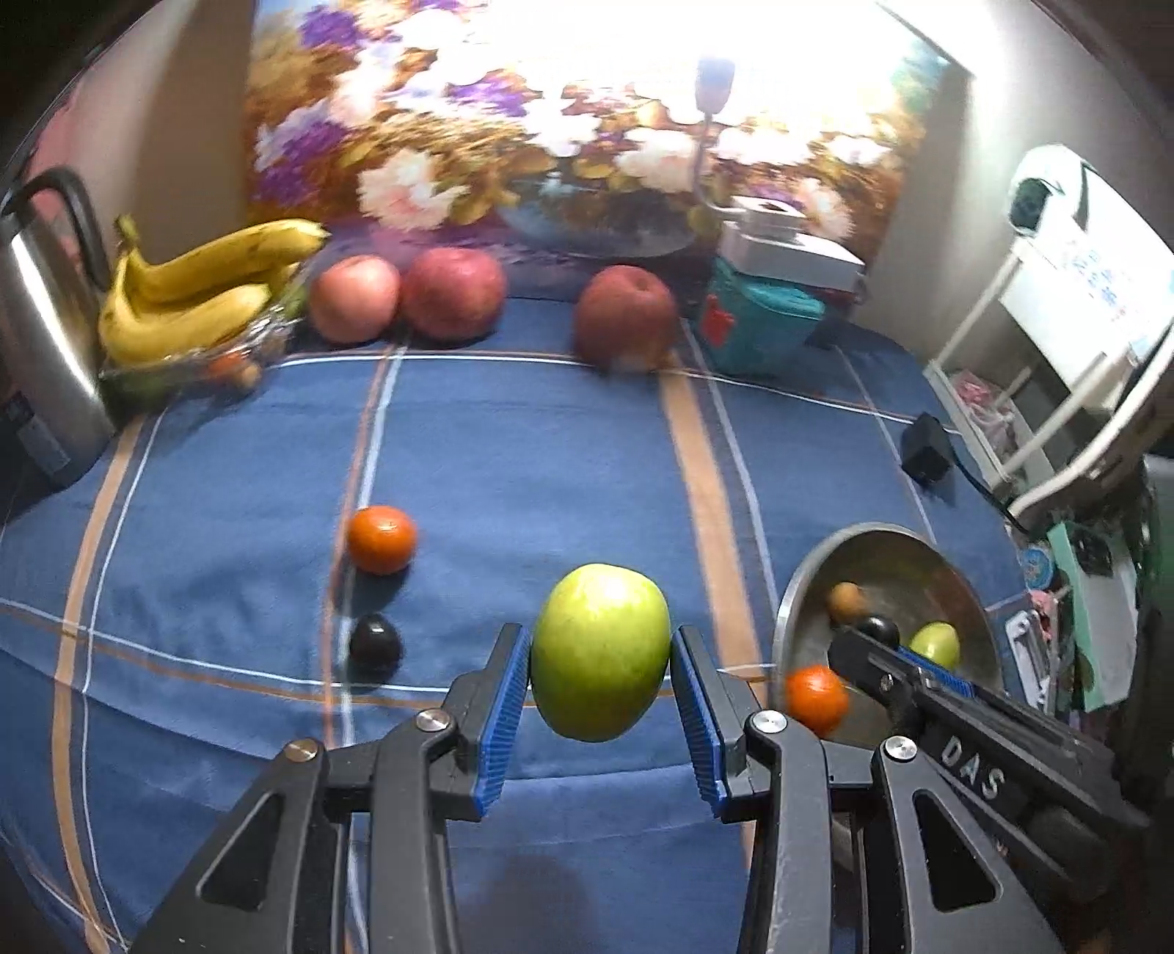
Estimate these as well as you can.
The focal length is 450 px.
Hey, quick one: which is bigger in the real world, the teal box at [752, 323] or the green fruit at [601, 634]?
the teal box
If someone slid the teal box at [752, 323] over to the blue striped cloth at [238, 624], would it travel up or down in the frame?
down
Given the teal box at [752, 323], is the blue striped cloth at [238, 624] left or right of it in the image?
left
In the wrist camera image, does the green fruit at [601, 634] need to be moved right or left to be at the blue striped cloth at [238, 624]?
left
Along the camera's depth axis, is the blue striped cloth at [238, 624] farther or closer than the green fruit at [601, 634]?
farther
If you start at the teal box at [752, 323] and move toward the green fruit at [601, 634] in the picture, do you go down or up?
down
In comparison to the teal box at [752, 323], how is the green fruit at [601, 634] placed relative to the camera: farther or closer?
closer
